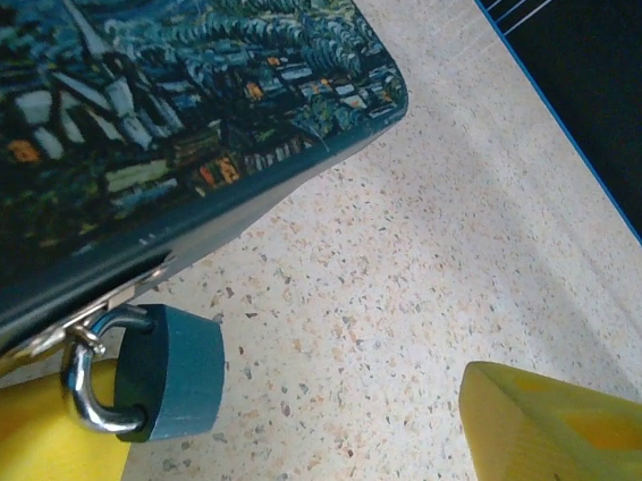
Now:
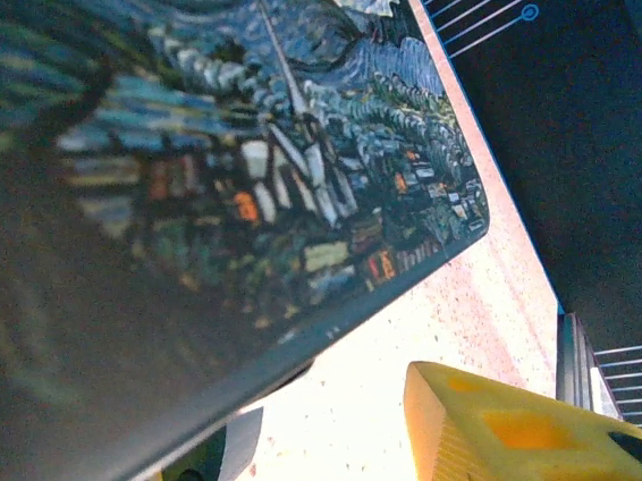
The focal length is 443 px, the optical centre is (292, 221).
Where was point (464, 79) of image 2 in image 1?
[522, 55]
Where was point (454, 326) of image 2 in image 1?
[514, 297]
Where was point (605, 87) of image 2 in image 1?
out of view
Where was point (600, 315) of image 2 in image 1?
out of view
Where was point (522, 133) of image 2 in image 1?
[596, 100]
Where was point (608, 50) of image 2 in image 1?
out of view
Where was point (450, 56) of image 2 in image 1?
[504, 33]
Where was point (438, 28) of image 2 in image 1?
[487, 8]
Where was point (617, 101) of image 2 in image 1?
out of view
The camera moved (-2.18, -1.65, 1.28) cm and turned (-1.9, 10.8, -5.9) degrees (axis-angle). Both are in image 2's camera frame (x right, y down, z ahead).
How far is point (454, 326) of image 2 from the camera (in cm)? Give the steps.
In image 1: (514, 297)
Lens distortion: small
Without the rotation = (514, 297) rotated by (1.9, -10.8, 5.9) degrees = (409, 294)
Disparity in x = 409 - 454 = -45 px
Pixels from centre = 409 - 292 = 117 px
Depth = (focal length * move right - pixels from centre * move ahead) / disparity = (443 * (-2.18) - 117 * 1.28) / (-45) = (-965.74 - 149.76) / (-45) = -1115.5 / (-45) = 24.8 cm
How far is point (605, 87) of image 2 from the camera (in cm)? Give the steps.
In image 1: out of view, so can't triangulate
Depth by eye ~ 48.7 cm
